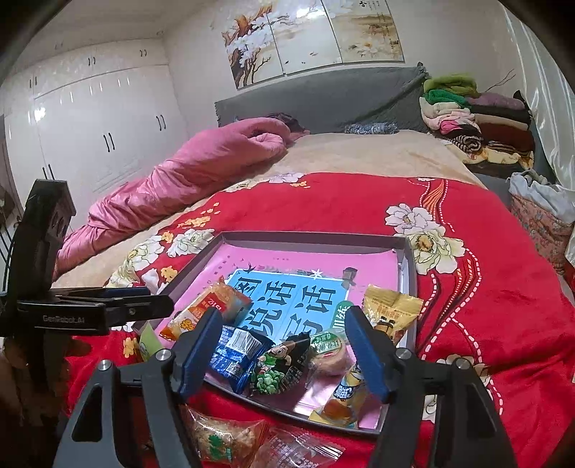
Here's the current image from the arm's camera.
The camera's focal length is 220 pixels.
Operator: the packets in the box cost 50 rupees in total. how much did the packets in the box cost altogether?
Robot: 50 rupees
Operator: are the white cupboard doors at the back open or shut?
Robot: the cupboard doors are shut.
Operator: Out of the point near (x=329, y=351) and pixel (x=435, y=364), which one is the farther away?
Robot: the point near (x=329, y=351)
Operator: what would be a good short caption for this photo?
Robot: gripper over a box of snack packets on a bed
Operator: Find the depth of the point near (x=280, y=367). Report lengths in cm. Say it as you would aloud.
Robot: fifteen centimetres
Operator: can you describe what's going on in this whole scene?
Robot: a black gripper is reaching over a bed with a red floral blanket, where a shallow box holds several colourful packets. a few more packets sit outside the box near the gripper. behind it there's a rolled pink blanket, a stack of folded fabrics, white cupboards and a picture in panels on the wall.
